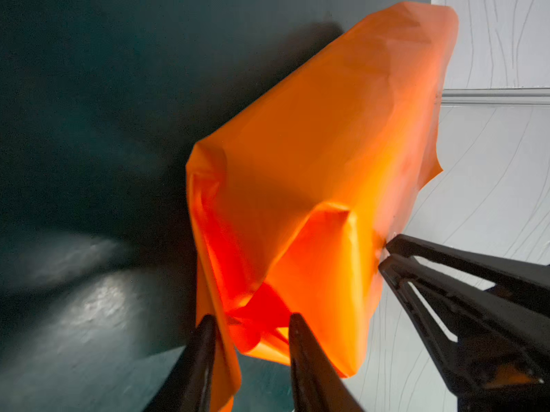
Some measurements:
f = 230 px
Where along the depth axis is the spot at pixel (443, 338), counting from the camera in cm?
14.5 cm
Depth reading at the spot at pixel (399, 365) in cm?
65.4 cm
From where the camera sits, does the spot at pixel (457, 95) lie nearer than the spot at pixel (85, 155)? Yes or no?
no
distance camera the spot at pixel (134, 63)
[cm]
7.5 cm
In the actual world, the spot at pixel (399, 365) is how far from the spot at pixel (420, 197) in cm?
43.2 cm
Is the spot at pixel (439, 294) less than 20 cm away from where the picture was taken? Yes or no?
yes
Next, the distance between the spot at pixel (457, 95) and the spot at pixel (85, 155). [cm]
88.3 cm
